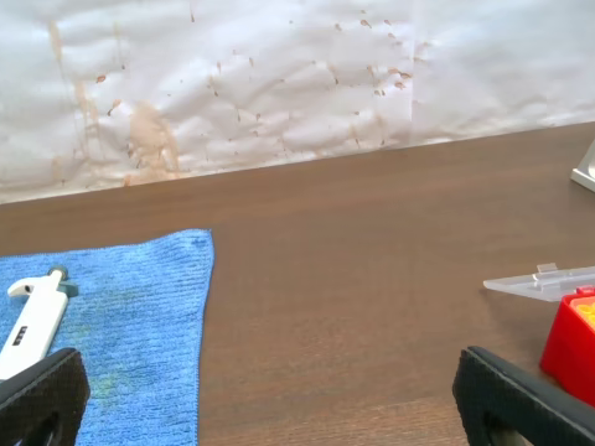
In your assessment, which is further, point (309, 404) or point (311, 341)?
point (311, 341)

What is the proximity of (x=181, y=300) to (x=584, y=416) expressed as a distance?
0.34 metres

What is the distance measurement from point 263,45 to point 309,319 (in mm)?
378

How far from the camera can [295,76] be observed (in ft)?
1.84

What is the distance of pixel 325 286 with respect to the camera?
37.4cm

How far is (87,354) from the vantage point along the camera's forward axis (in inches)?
12.31

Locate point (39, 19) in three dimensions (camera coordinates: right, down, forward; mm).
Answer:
(-322, -255, 472)

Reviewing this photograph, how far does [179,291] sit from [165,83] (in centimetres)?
31.1

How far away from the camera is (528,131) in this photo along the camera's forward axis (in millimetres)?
650

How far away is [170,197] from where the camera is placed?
546mm

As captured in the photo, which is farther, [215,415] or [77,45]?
[77,45]

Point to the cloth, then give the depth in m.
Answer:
(140, 309), 0.355 m

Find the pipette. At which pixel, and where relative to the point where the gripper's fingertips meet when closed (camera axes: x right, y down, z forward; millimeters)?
(30,328), offset (-214, 52, 218)

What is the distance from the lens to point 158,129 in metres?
0.56

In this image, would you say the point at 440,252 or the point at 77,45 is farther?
the point at 77,45

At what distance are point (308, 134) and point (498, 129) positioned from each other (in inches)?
11.82

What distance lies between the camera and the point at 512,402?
0.244 feet

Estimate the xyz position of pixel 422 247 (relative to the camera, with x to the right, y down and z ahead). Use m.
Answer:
(0.124, 0.024, 0.417)

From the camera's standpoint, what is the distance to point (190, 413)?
267mm
